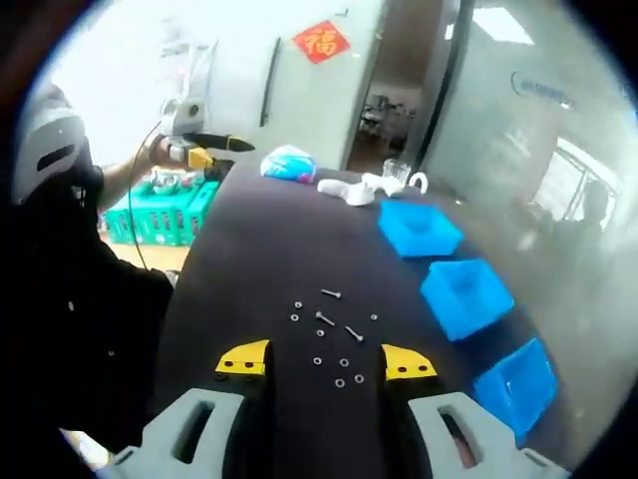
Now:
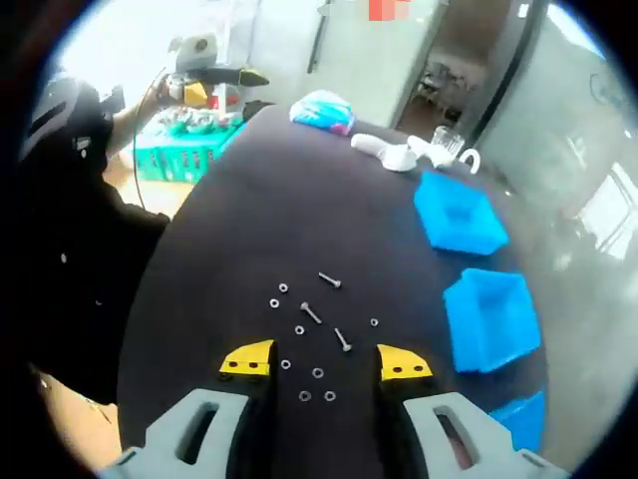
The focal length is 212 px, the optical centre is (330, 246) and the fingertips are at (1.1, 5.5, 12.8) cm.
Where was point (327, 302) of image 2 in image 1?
[334, 309]
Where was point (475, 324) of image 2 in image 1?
[453, 303]
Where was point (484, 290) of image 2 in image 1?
[453, 277]
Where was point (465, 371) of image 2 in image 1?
[456, 340]
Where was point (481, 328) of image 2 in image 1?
[460, 305]
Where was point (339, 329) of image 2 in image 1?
[349, 327]
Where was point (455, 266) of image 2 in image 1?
[423, 266]
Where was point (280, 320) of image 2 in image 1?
[302, 329]
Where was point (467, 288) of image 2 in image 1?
[437, 278]
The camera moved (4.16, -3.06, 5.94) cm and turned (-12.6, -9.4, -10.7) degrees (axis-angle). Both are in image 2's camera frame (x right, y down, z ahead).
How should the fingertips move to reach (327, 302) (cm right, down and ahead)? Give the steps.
Same point in image 1: (334, 309)
Lens distortion: small
With the camera's turn undone = (334, 309) rotated by (12.6, 9.4, 10.7) degrees = (361, 264)
Parallax in y = 264 − 302 = -38 px
Pixels from centre = 264 − 246 = 18 px
Depth = (focal length × move down − pixels from centre × move ahead) ÷ parallax = (212 × (-3.06) − 18 × 5.94) ÷ (-38) = (-648.72 − 106.92) ÷ (-38) = -755.64 ÷ (-38) = 19.9 cm
Right of the camera = (x − centre x) × depth ÷ focal length = (327 − 330) × 19.9 ÷ 212 = -0.3 cm
Down from the camera = (y − centre y) × depth ÷ focal length = (302 − 246) × 19.9 ÷ 212 = 5.3 cm
Offset = (right, down, depth) − fingertips = (-0.3, 5.3, 19.9) − (1.1, 5.5, 12.8) = (-1.4, -0.2, 7.1) cm
Would the fingertips close on that exact spot? no
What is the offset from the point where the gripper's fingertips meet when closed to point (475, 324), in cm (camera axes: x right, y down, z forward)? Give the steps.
Same point in image 1: (453, 303)
Lens distortion: too large to triangulate
Estimated depth ≈ 17.6 cm
Right of the camera ≈ 15.3 cm
Down from the camera ≈ 8.3 cm
Offset = (right, down, depth) − fingertips = (15.3, 8.3, 17.6) − (1.1, 5.5, 12.8) = (14.2, 2.8, 4.8) cm
Would the fingertips close on that exact spot? no
